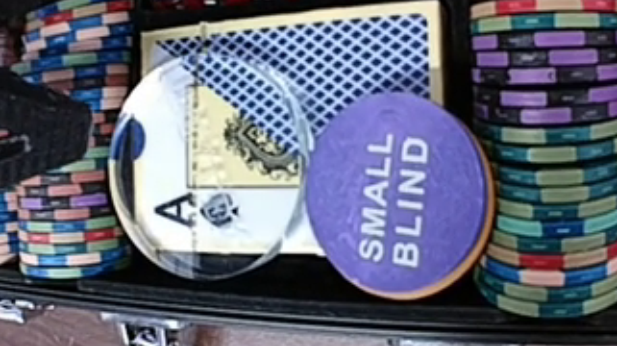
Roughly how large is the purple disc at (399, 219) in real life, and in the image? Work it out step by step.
Real size ≈ 4.7 cm
Edge pixels: (399, 95), (399, 298)
Apparent size = 298 − 95 = 203 px
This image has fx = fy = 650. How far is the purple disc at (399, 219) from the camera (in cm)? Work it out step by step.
Depth = focal length × real size / apparent size = 650 × 4.7 / 203 = 15.0 cm
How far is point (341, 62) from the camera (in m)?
0.17
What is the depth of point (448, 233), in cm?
14.3
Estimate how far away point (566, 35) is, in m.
0.14
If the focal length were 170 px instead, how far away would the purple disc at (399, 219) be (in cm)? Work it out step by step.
Depth = focal length × real size / apparent size = 170 × 4.7 / 203 = 3.9 cm
